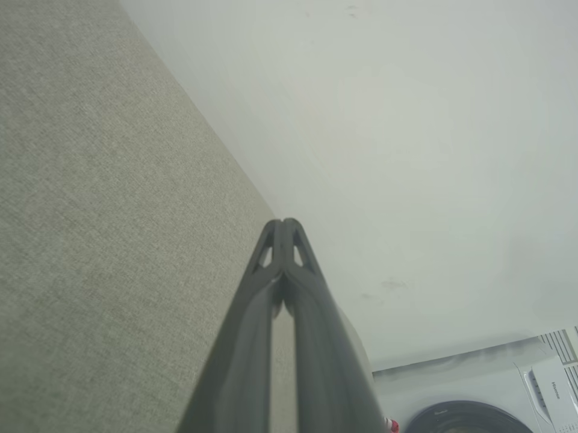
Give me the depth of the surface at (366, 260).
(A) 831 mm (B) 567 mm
A
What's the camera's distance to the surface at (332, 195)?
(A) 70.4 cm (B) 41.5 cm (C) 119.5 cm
A
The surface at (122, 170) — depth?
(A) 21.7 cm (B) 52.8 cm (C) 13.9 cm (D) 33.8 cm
A
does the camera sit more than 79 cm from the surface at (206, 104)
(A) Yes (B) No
B
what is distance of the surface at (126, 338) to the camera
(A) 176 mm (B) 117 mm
A
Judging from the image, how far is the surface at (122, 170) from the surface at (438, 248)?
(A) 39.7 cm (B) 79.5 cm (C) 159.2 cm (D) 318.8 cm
B
